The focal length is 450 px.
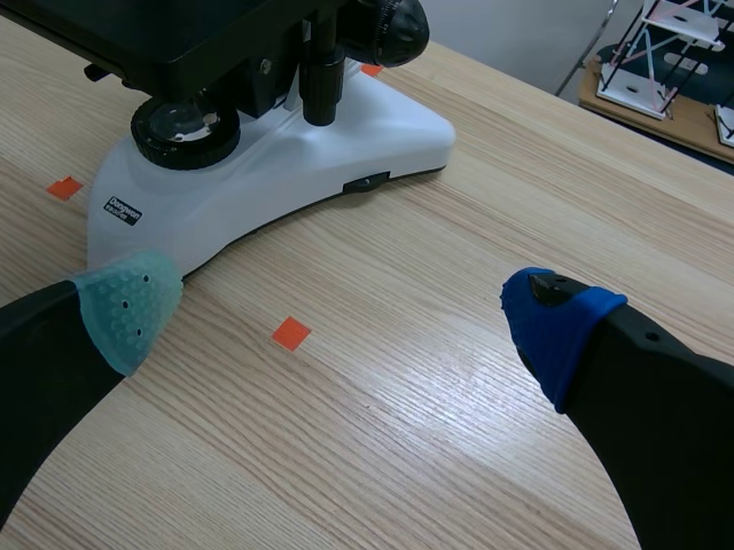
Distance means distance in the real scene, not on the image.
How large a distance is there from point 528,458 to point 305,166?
243 millimetres

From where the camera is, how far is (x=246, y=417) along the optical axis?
272 mm

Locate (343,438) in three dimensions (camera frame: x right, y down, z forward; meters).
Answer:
(-0.019, 0.101, 0.273)

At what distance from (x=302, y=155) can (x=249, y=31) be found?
0.13 metres

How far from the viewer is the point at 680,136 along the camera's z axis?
1021 mm

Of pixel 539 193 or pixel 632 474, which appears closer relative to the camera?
pixel 632 474

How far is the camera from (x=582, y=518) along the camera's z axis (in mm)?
264

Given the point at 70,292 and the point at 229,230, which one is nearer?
the point at 70,292

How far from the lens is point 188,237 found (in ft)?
0.92

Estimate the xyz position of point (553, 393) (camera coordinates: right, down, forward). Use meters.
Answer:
(0.041, 0.027, 0.101)

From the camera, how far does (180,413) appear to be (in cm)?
26.9

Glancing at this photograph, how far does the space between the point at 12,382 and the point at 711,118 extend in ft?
4.55

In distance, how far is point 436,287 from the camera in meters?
0.34

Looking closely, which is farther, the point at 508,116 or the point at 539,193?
the point at 508,116

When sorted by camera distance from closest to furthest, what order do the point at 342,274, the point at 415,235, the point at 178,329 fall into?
1. the point at 178,329
2. the point at 342,274
3. the point at 415,235

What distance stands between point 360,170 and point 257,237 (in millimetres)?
94

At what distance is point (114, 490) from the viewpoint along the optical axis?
0.24 meters

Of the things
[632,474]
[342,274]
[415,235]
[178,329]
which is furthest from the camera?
[415,235]

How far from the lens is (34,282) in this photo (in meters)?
0.30

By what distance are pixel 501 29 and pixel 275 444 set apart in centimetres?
137.0

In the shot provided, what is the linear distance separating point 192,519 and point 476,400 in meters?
0.18

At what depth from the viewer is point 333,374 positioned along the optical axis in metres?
0.29

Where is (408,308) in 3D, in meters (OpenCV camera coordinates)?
(0.025, 0.026, 0.325)
